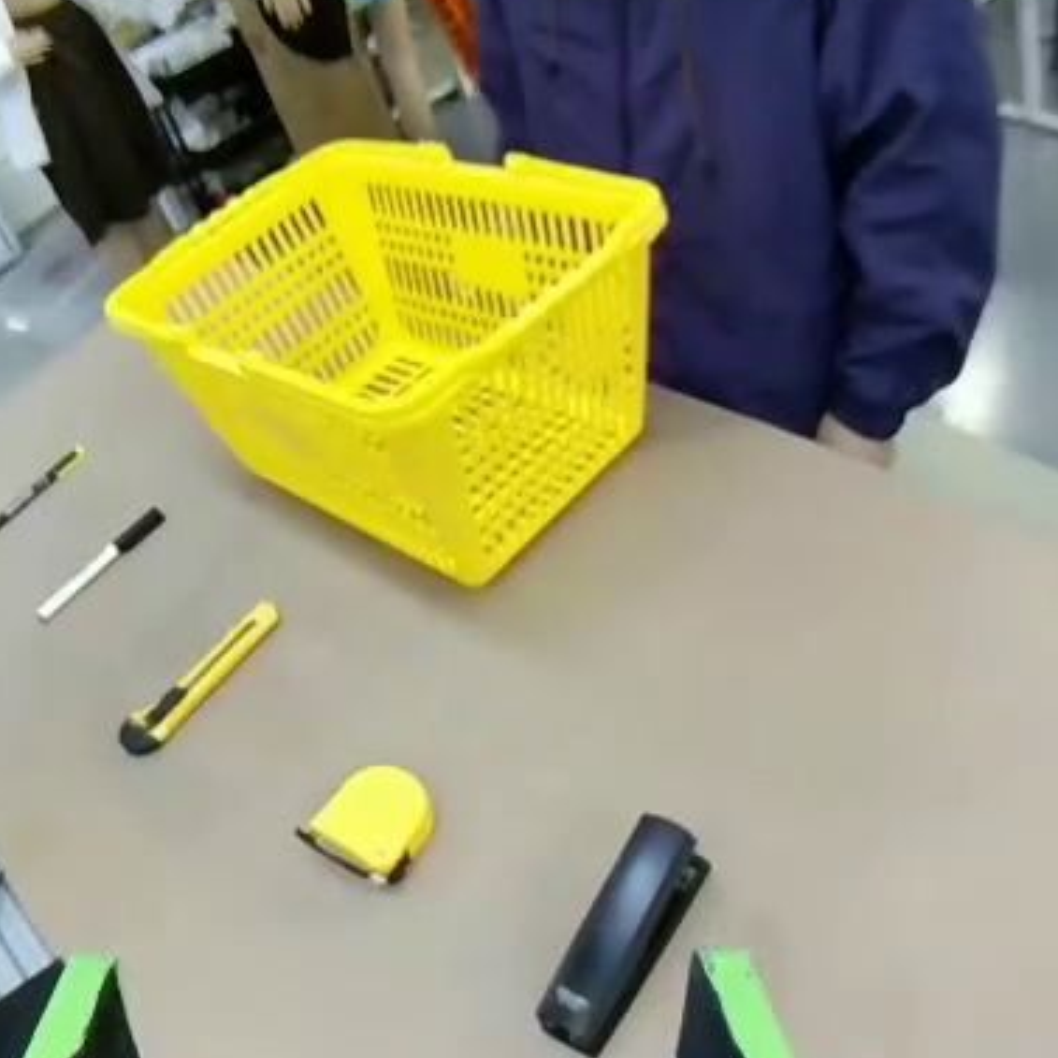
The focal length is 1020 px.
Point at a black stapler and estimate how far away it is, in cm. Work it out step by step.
Location: (649, 891)
Endpoints: (558, 1040), (684, 830)
Span in the image = √((684 − 558)² + (1040 − 830)²) = 245 px
Real span ≈ 11.7 cm
Distance from the camera = focal length × real span ÷ span in the image = 1020 × 11.7 ÷ 245 = 48.7 cm
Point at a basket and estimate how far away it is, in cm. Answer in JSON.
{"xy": [405, 329], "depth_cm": 86.9}
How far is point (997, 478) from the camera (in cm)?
171.9
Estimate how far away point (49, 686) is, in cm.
76.4
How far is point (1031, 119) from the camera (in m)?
2.475
